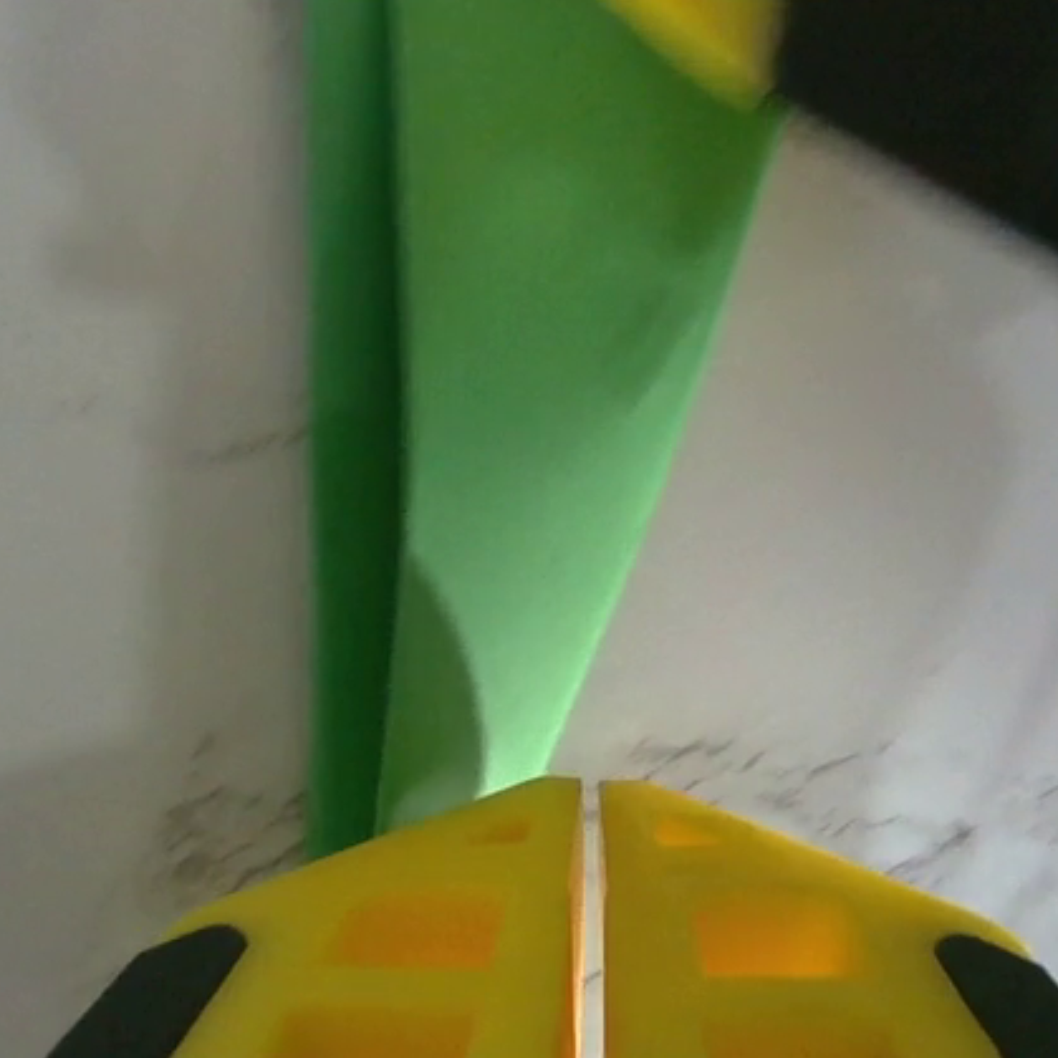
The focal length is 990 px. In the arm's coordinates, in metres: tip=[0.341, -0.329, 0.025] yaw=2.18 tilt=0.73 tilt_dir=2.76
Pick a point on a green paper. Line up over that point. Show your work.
Green paper: pixel (576, 185)
Going straight down, the gripper lands at: (517, 786)
Offset right in the picture ≈ 0.005 m
Offset up in the picture ≈ 0.062 m
Picture right, in the arm's axes = (cos(yaw), sin(yaw)) = (cos(2.18), sin(2.18)) = (-0.572, 0.820)
Picture up, in the arm's axes = (-sin(yaw), cos(yaw)) = (-0.820, -0.572)
Move = offset right × picture right + offset up × picture up = 0.005 × (-0.572, 0.820) + 0.062 × (-0.820, -0.572) = (-0.054, -0.031) m
New position = tip + move = (0.341, -0.329) + (-0.054, -0.031) = (0.287, -0.360) m
Distance to move = √((-0.054)² + (-0.031)²) = 0.062 m
Lined up before the move (within 0.02 m)? 0.062 ≥ 0.02, so no
